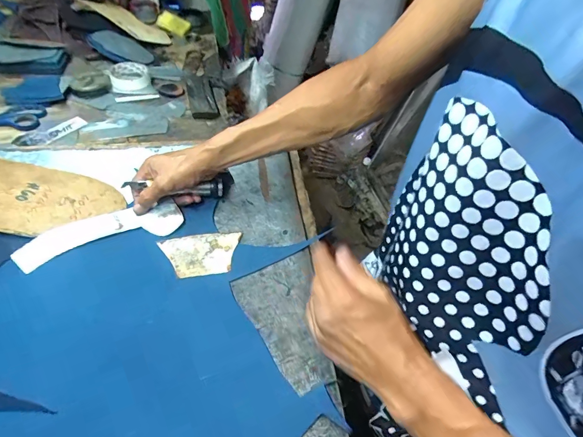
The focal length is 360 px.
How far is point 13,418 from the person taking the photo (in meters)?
0.331

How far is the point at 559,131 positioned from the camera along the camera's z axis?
19.8 cm

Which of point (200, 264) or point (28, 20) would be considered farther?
point (28, 20)

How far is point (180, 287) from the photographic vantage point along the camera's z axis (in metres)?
0.450

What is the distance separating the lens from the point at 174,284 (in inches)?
17.71

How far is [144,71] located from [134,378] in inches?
26.69

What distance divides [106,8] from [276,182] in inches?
29.98

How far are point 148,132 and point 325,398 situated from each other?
1.821 feet

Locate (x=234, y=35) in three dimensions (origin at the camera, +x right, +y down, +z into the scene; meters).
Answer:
(-0.188, -0.594, 1.165)

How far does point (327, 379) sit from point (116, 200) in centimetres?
39.2

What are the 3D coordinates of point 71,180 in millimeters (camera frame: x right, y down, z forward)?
(-337, -58, 530)

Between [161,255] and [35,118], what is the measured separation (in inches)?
17.22

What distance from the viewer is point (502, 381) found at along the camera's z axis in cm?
27.4

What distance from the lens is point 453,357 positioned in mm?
305

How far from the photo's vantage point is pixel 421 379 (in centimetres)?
28.5

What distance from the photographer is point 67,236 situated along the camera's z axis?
18.20 inches

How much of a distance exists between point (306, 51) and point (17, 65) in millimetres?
1625

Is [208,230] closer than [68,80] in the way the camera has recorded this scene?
Yes

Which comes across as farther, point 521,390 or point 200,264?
point 200,264

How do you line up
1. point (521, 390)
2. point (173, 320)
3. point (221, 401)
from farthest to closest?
point (173, 320), point (221, 401), point (521, 390)

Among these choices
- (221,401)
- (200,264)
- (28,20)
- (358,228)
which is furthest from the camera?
(358,228)

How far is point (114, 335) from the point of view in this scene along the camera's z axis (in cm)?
40.1

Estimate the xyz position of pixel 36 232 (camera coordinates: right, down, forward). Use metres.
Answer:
(-0.341, 0.019, 0.461)
